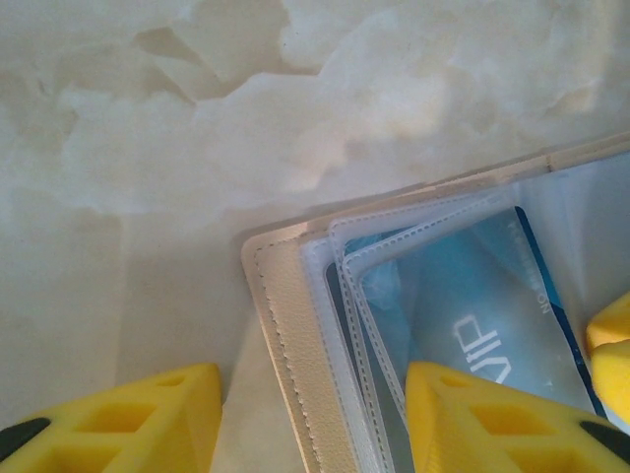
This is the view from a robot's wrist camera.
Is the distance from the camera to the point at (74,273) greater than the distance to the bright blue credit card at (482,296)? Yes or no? No
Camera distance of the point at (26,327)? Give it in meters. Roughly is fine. About 0.08 meters
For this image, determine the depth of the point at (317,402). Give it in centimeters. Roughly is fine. About 10 centimeters
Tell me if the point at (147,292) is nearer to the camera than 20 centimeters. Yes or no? Yes
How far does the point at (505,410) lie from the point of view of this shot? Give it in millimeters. About 71 millimeters
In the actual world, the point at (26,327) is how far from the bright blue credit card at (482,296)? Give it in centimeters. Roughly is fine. About 11 centimeters
